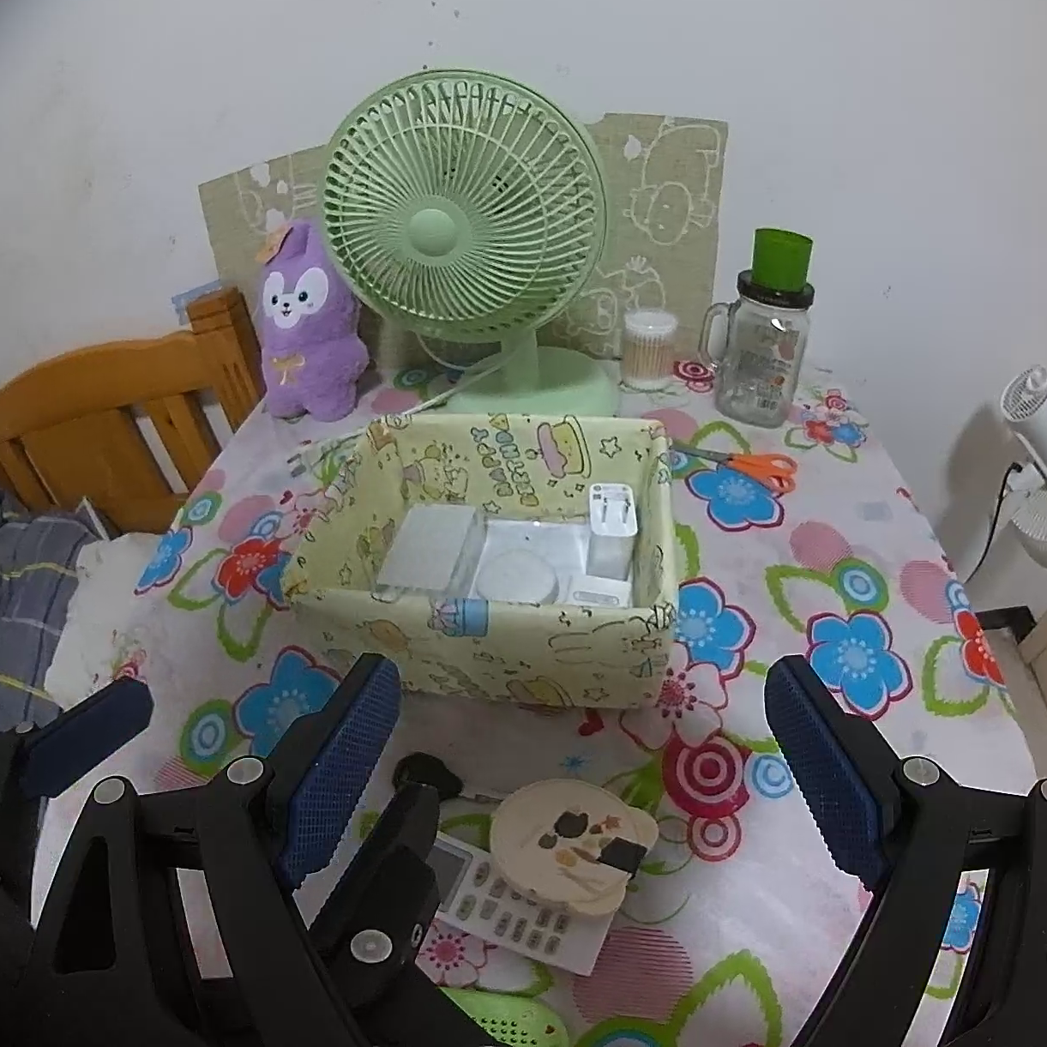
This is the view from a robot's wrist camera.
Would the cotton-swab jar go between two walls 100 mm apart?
yes

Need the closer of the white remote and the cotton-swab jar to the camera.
the white remote

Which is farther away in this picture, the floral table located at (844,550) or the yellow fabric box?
the floral table

